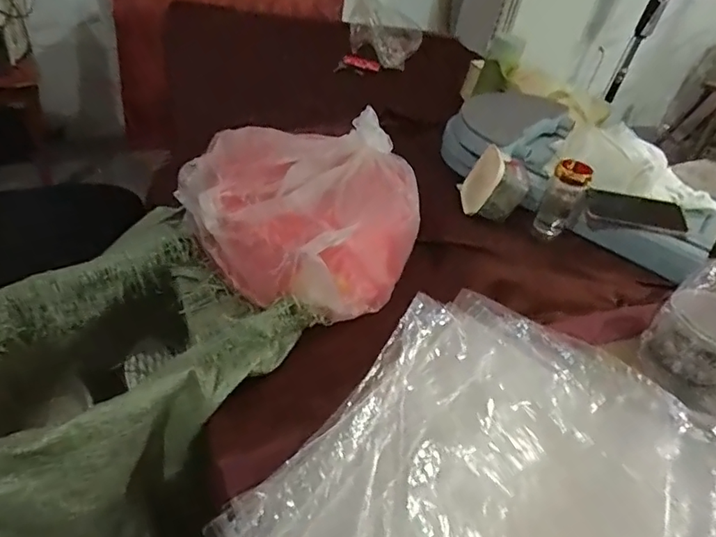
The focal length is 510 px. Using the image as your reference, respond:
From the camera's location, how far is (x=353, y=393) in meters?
0.53

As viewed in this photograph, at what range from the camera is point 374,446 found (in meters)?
0.48

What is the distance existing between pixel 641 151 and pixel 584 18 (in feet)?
4.93

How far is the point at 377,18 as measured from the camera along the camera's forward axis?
1.51 meters

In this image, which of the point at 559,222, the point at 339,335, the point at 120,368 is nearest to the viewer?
the point at 339,335

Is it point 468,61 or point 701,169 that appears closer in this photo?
point 701,169

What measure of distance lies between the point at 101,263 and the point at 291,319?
0.28m

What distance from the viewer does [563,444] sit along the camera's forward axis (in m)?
0.51

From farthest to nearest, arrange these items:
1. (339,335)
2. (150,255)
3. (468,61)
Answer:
(468,61)
(150,255)
(339,335)

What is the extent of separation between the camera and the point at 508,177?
2.738ft

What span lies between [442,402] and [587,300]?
337mm

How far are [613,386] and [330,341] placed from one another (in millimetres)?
313

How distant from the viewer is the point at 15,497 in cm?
46.7

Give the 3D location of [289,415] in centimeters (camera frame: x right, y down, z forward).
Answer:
(-6.9, 14.7, 51.0)

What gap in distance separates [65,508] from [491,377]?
443mm

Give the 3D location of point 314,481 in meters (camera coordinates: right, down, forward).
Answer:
(-0.039, 0.186, 0.446)

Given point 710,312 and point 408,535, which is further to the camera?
point 710,312

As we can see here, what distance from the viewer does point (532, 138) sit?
1007 mm

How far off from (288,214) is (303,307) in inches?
4.22

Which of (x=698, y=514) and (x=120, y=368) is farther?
(x=120, y=368)

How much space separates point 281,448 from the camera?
494 millimetres

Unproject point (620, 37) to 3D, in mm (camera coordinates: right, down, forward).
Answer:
(1127, -995, 2271)

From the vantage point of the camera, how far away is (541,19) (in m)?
1.98
